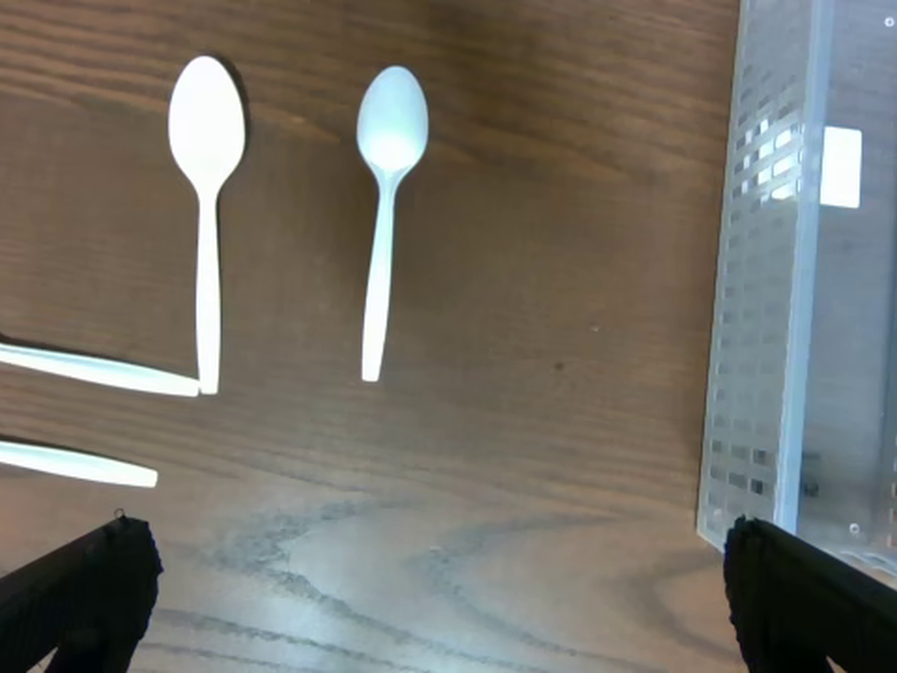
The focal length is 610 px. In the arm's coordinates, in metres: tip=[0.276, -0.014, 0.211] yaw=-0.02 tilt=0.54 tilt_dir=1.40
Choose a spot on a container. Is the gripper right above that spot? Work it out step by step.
Container: at (879, 279)
Going straight down, the gripper lands at: (393, 434)
Error right in the picture: about 0.272 m
Error up in the picture: about 0.087 m
Picture right, in the arm's axes = (cos(yaw), sin(yaw)) = (cos(-0.02), sin(-0.02)) = (1.000, -0.020)
Picture up, in the arm's axes = (-sin(yaw), cos(yaw)) = (0.020, 1.000)
Move = error right * picture right + error up * picture up = 0.272 * (1.000, -0.020) + 0.087 * (0.020, 1.000) = (0.274, 0.082) m
Target = tip + move = (0.276, -0.014) + (0.274, 0.082) = (0.550, 0.068) m
Distance to move = sqrt(0.274^2 + 0.082^2) = 0.286 m
Lined up (within 0.02 m)? 0.286 >= 0.02, so no
